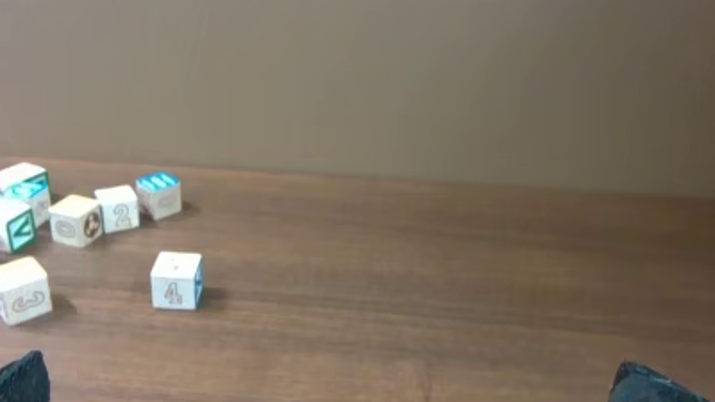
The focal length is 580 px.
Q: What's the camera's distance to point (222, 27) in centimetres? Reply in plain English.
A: I'd estimate 56.6 cm.
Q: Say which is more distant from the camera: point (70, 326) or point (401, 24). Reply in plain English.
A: The more distant is point (401, 24).
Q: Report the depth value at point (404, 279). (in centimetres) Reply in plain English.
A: I'd say 47.0 cm.
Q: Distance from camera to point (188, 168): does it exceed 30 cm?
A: yes
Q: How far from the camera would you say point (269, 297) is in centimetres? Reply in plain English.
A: 43.1 cm or so.
